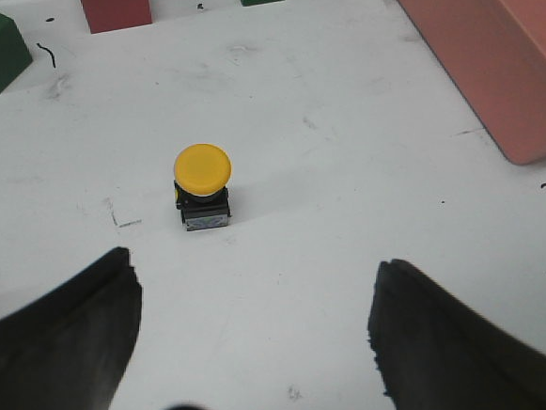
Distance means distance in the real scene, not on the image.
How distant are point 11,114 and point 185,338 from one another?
0.785ft

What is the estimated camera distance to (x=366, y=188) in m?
0.391

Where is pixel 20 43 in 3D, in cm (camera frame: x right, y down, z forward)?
(-21.4, -13.7, 38.4)

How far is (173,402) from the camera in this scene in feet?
1.006

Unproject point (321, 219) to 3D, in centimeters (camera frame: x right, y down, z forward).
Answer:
(3.9, 1.2, 37.4)

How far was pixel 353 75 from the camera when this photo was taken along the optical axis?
0.442 m

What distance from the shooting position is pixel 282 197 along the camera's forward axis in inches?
14.92

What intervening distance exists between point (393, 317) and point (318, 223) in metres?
0.267

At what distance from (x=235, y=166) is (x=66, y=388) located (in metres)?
0.312

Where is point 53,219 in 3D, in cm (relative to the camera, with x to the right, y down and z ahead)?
(-16.7, 1.1, 35.0)

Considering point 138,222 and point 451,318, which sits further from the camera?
point 138,222

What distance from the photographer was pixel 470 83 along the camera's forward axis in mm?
427

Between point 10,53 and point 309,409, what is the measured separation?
1.191 feet

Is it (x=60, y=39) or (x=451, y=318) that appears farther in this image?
(x=60, y=39)

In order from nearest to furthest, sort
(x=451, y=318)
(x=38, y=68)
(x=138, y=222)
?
1. (x=451, y=318)
2. (x=138, y=222)
3. (x=38, y=68)

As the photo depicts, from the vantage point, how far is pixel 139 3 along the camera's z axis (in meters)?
0.415

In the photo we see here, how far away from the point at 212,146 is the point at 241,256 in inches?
3.67

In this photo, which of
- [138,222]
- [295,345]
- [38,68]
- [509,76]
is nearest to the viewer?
[295,345]

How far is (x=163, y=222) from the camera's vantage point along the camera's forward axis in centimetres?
35.9

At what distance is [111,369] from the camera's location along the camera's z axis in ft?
0.325

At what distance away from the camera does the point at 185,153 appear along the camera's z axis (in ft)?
0.991

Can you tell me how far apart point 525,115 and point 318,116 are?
16.9 centimetres

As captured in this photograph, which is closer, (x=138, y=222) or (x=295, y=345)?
(x=295, y=345)
